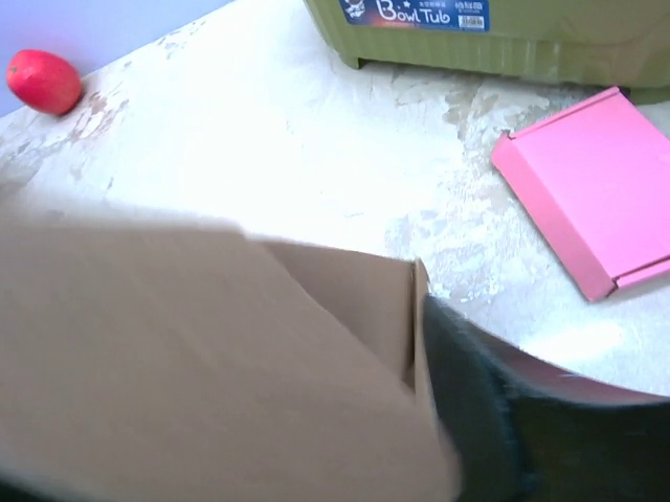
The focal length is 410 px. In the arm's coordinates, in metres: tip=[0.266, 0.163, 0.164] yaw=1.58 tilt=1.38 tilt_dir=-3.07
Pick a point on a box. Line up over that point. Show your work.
Box: pixel (587, 172)
Going straight down, the gripper lands at: (419, 384)
Gap right in the image ≈ 0.126 m
Gap up in the image ≈ 0.120 m
Image right, in the arm's axes = (cos(yaw), sin(yaw)) = (cos(1.58), sin(1.58)) = (-0.009, 1.000)
Image up, in the arm's axes = (-sin(yaw), cos(yaw)) = (-1.000, -0.009)
Move = gap right · image right + gap up · image up = 0.126 · (-0.009, 1.000) + 0.120 · (-1.000, -0.009) = (-0.121, 0.125) m
Goal = tip + move = (0.266, 0.163) + (-0.121, 0.125) = (0.145, 0.288) m
Distance to move = √((-0.121)² + 0.125²) = 0.174 m
Already lined up (within 0.02 m)? 0.174 ≥ 0.02, so no
